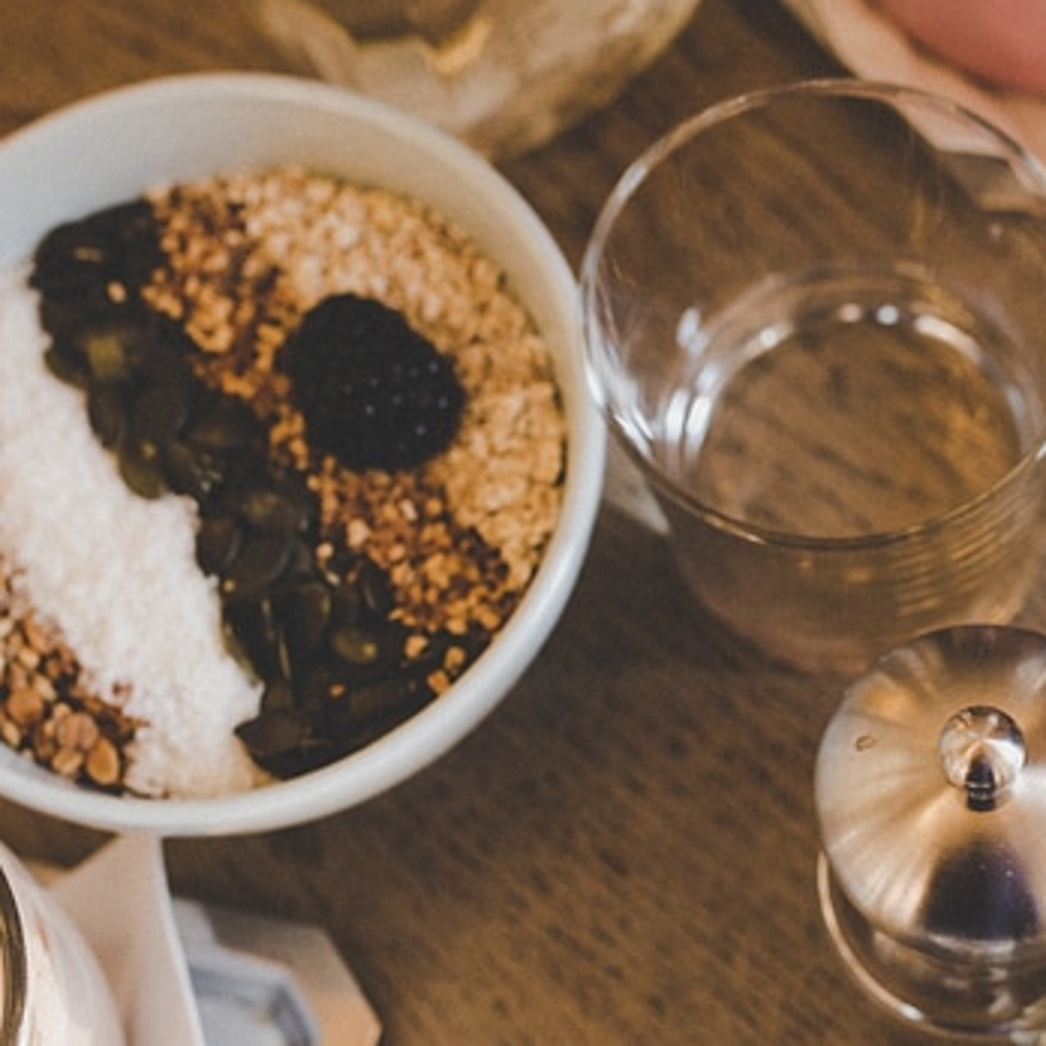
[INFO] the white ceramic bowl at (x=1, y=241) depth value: 50.9 centimetres
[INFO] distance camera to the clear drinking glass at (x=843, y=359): 53.7 centimetres
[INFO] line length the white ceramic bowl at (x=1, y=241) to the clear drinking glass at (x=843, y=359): 15.6 centimetres
